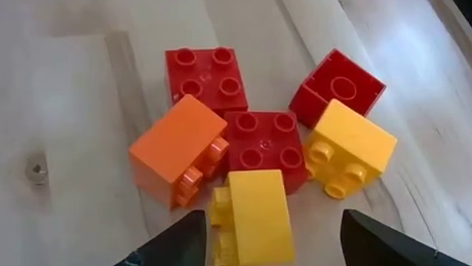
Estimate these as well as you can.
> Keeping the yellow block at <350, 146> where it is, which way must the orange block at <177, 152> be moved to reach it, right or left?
right
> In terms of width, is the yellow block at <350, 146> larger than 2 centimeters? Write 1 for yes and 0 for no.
1
